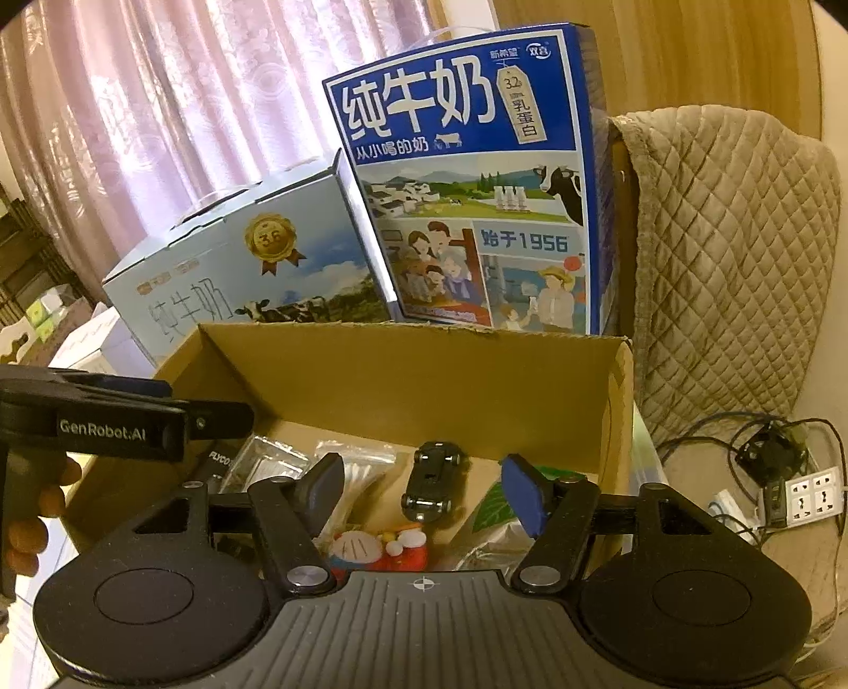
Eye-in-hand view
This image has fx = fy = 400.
After a horizontal flip (left swapped with right), which half of the image would the part of the quilted beige cover near <732, 255> be in, right or left?
(A) left
(B) right
-> A
Because of the quilted beige cover near <732, 255>, which side of the frame is the safe lane, left or right?
(A) left
(B) right
-> A
